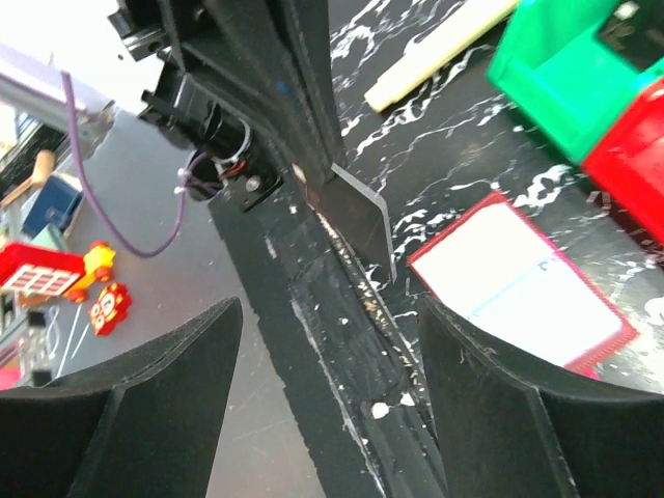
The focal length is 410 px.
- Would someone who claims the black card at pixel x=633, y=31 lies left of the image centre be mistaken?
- yes
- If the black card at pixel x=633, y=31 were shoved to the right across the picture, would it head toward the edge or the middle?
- the edge
